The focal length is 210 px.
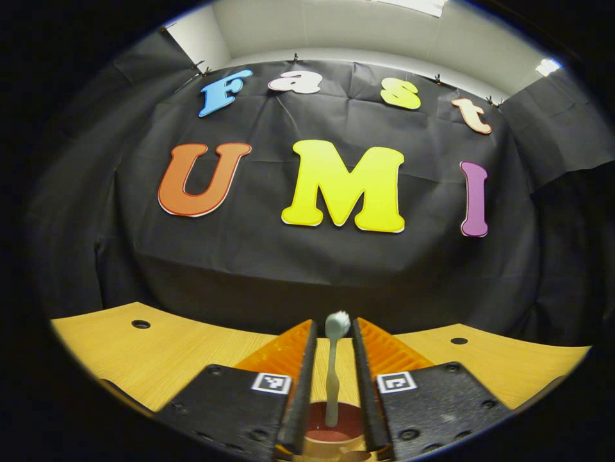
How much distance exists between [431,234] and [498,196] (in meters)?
0.398

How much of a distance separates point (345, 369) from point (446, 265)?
1.532ft

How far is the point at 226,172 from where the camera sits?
55.1 centimetres

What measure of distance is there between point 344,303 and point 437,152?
2.253 feet

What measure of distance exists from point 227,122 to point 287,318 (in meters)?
0.736

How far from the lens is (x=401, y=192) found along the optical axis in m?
0.556

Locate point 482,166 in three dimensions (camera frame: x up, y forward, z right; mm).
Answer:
(313, 568, 694)

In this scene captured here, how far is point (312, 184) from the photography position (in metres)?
0.550

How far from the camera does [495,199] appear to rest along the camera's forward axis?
528 millimetres

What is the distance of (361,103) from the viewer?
2.048ft

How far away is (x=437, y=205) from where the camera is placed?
1.827ft

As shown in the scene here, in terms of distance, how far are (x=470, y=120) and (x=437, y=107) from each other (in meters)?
0.176

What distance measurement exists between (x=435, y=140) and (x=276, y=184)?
0.633 metres

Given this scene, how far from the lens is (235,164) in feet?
1.835

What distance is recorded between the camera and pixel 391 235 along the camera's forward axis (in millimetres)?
533

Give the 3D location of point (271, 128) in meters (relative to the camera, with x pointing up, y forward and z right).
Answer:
(0.381, 0.595, -0.129)

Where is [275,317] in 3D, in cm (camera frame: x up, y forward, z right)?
(-24.7, 47.9, -8.8)

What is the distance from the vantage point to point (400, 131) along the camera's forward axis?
0.611 meters
